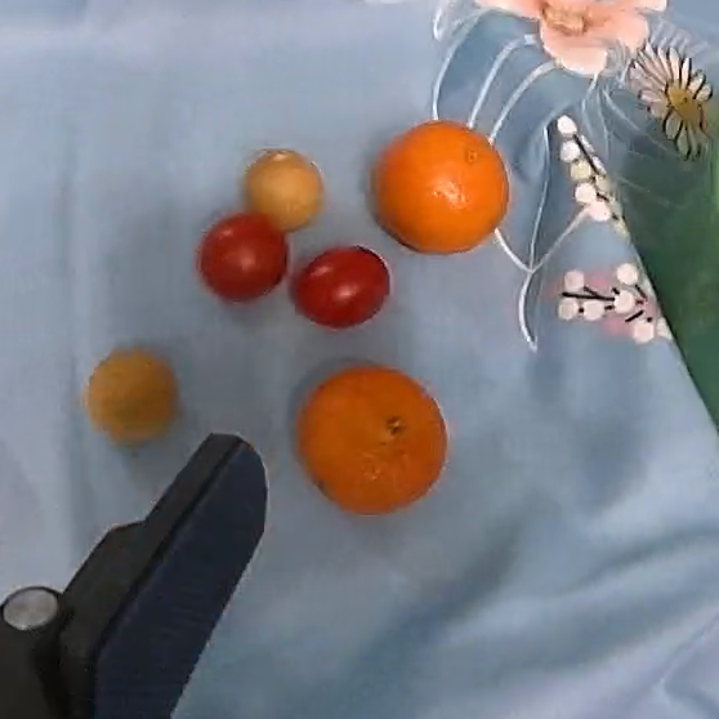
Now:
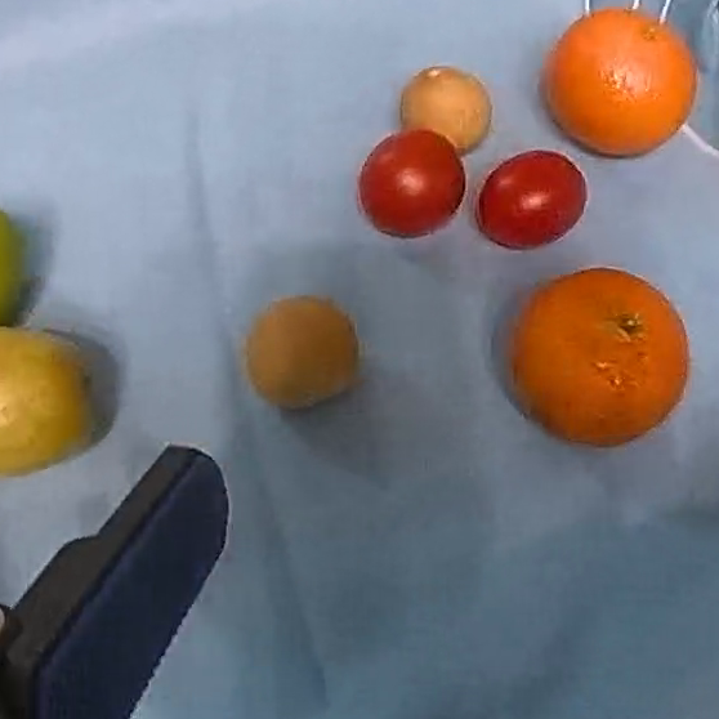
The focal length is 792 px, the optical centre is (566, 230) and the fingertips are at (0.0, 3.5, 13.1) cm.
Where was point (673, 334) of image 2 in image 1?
[434, 435]
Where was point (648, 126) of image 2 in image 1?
[458, 235]
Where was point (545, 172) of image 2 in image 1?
[358, 266]
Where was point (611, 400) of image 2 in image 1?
[370, 484]
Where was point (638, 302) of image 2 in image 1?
[407, 406]
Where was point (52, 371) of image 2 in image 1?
out of view
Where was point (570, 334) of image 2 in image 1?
[346, 425]
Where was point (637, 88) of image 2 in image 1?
[451, 202]
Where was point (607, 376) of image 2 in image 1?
[370, 466]
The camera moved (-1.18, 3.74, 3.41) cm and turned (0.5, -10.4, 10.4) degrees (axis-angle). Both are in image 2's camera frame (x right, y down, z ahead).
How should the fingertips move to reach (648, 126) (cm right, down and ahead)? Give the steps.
Same point in image 1: (458, 235)
Lens distortion: small
Without the rotation = (458, 235) rotated by (-0.5, 10.4, -10.4) degrees = (605, 248)
Disparity in y = 248 - 126 = 122 px
Pixels from centre = 248 - 230 = 18 px
Depth = (focal length · move down - pixels from centre · move ahead) / disparity = (792 · 3.74 - 18 · 3.41) / 122 = (2962.08 - 61.38) / 122 = 2900.7 / 122 = 23.8 cm
Right of the camera = (x - centre x) · depth / focal length = (648 - 566) · 23.8 / 792 = 2.5 cm
Down from the camera = (y - centre y) · depth / focal length = (126 - 230) · 23.8 / 792 = -3.1 cm
From the fingertips = (right, down, depth) - fingertips = (2.5, -3.1, 23.8) - (0.0, 3.5, 13.1) = (2.5, -6.6, 10.7) cm
Between the fingers? no
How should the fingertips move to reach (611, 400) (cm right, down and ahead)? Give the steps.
Same point in image 1: (370, 484)
Lens distortion: too large to triangulate
Depth ≈ 16.8 cm
Right of the camera = (x - centre x) · depth / focal length = (611 - 566) · 16.8 / 792 = 1.0 cm
Down from the camera = (y - centre y) · depth / focal length = (400 - 230) · 16.8 / 792 = 3.6 cm
From the fingertips = (right, down, depth) - fingertips = (1.0, 3.6, 16.8) - (0.0, 3.5, 13.1) = (1.0, 0.1, 3.7) cm
Between the fingers? no
